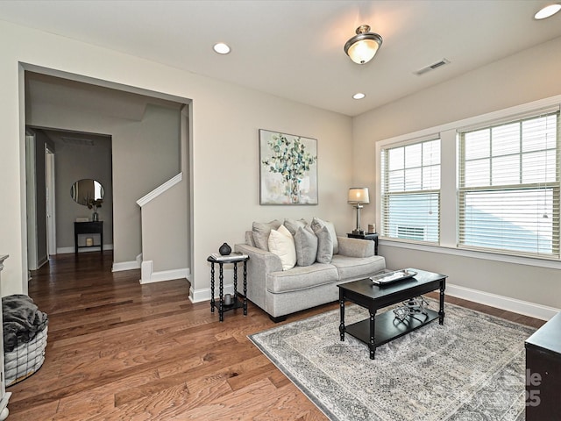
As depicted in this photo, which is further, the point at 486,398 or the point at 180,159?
the point at 180,159

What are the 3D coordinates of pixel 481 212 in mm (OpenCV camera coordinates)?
(2487, 27, 3312)

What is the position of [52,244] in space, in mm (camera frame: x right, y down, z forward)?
(-5820, 860, 6828)

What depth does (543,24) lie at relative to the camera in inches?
96.7

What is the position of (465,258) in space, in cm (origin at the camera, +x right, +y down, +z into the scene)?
(235, 61, 342)

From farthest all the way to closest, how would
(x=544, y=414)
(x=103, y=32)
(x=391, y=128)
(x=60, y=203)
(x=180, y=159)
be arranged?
(x=60, y=203) → (x=180, y=159) → (x=391, y=128) → (x=103, y=32) → (x=544, y=414)

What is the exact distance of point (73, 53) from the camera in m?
2.69

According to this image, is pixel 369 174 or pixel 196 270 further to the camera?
pixel 369 174

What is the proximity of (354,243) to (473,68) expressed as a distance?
2.61 metres

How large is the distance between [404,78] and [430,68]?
316mm

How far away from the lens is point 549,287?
276 centimetres

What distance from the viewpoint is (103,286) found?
404 centimetres

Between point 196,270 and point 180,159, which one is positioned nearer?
point 196,270

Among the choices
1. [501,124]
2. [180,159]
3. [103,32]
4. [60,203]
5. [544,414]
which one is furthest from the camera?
[60,203]

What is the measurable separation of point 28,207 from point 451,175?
6837mm

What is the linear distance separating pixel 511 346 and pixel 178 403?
2623mm

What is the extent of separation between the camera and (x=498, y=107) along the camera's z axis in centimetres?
310

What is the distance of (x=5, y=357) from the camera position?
1.77 meters

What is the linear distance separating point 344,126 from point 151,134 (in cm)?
372

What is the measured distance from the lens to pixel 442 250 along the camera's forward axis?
12.0 feet

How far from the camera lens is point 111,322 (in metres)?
2.79

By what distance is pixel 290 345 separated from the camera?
7.56 feet

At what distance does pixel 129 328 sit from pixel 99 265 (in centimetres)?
360
